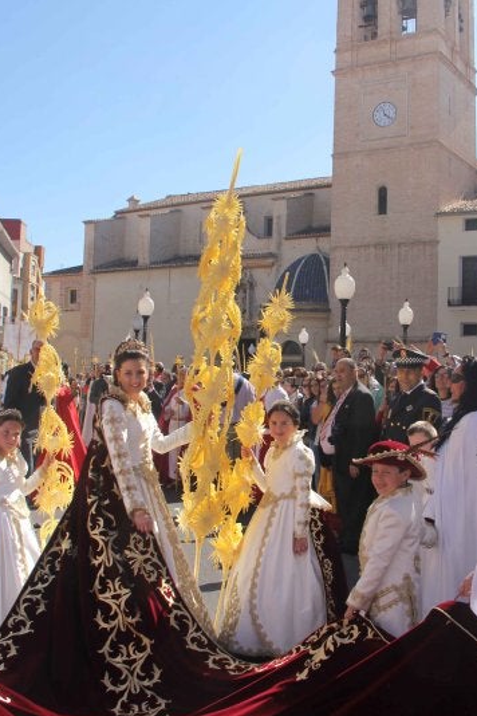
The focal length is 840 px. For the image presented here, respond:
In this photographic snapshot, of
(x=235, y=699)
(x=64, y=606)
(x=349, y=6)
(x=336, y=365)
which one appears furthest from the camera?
(x=349, y=6)

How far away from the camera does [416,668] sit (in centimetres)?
327

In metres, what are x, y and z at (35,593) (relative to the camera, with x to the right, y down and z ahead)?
(-1.15, 1.33, 4.88)

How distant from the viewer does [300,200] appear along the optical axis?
4305cm

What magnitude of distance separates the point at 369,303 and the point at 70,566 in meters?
32.9

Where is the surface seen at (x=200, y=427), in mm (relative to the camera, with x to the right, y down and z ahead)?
(-254, 458, 5661)

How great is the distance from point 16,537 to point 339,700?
2.86 m

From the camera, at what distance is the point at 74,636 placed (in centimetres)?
475

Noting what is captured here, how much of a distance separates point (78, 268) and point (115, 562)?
1918 inches

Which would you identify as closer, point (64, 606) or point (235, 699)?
point (235, 699)

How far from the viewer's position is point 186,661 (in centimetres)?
477

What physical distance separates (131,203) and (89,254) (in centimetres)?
583

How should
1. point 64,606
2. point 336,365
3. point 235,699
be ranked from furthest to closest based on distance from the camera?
point 336,365 → point 64,606 → point 235,699

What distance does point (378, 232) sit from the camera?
37.2 m

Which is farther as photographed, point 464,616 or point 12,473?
point 12,473

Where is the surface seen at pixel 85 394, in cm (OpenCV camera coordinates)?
(-321, 77, 1785)

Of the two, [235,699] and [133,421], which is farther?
[133,421]

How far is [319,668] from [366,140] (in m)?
36.6

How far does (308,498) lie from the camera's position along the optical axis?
5745 mm

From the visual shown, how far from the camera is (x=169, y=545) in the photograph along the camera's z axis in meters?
5.32

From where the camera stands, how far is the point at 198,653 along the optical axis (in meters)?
4.84

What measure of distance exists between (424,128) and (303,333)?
58.9ft

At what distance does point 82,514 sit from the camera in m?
5.09
